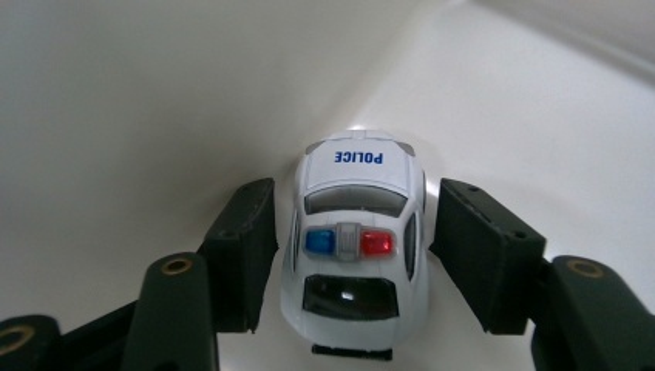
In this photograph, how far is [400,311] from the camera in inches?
3.27

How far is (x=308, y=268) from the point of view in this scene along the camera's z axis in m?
0.086

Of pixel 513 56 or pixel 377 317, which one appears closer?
pixel 377 317

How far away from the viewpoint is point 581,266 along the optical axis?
0.212ft

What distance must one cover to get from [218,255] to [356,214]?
3.4 cm

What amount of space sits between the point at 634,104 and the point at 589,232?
47mm

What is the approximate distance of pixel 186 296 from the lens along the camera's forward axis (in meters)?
0.060

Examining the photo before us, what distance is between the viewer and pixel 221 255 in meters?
0.072

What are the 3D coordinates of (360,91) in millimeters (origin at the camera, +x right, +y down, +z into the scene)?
(12, -34, 124)

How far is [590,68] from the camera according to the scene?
117 mm

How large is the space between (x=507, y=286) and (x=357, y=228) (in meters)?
0.035

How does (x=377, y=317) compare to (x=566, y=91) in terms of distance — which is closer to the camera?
(x=377, y=317)

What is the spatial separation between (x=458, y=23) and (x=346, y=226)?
9.4 cm

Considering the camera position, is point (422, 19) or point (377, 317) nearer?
point (377, 317)

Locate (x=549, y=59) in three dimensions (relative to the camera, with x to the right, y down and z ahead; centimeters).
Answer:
(8.0, -4.5, 11.9)

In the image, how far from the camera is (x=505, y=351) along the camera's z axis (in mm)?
102

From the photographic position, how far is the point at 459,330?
0.356ft

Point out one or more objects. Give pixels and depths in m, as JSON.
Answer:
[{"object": "toy police car", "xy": [356, 249], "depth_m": 0.083}]
